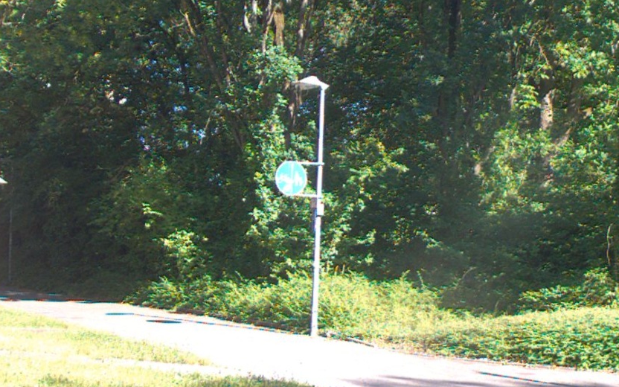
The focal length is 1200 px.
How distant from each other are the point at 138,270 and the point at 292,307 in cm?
1066

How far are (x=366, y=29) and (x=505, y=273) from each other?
15154 mm

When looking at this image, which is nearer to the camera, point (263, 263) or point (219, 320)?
point (219, 320)

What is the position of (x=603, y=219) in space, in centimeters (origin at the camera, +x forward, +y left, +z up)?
(2298, -561, -48)

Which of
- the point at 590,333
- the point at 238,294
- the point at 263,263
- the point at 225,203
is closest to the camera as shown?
the point at 590,333

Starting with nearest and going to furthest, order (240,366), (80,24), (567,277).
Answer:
(240,366) → (567,277) → (80,24)

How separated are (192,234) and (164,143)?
6.70 m

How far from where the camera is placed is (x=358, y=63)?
37.6 meters

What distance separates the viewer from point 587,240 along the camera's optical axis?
2349 centimetres

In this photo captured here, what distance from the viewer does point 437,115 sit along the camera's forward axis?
1051 inches

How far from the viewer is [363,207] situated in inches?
1020

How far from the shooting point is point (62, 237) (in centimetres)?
3789

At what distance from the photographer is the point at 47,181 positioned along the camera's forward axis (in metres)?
39.1

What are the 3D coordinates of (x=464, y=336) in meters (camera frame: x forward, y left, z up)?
(19.23, -2.50, -2.18)

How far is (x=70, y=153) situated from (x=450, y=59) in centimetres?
1577

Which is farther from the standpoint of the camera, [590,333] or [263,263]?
[263,263]

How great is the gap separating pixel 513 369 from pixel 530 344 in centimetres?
107

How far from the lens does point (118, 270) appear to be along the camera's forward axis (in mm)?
36798

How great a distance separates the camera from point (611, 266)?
2604cm

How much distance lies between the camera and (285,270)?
1028 inches

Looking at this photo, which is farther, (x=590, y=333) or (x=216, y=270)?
(x=216, y=270)

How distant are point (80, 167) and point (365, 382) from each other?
2908cm

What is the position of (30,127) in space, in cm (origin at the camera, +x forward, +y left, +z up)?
(3864, 896, 201)
